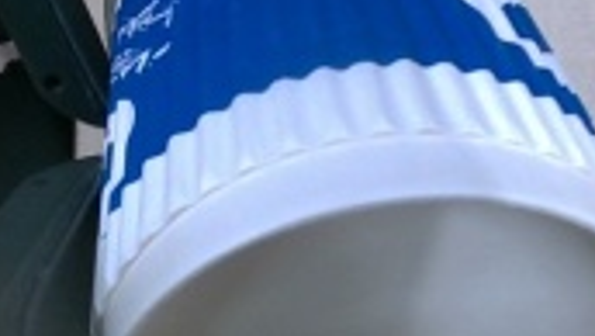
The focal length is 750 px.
I want to know how far point 119,157 is from point 164,313. I need it in centimetres. No need to be exact. Leave out the unit. Answer: 2
I'd like the distance from the camera to point 8,289. I need it in centimetres. No need to be exact. Leave out the unit. Answer: 6
For the log: distance between point 454,310 and point 8,289, in centimetres? No need to be exact. Leave out the unit. Answer: 4
Distance of point 454,310 from the lens, in centimetres? No need to be exact. Leave out the unit. Answer: 6
Determine whether point 247,88 is positioned at a distance of less than 9 centimeters from the camera. Reply YES or NO. Answer: YES.
depth from camera for point 454,36
I need it in centimetres. No need to be exact. Leave out the unit. Answer: 7
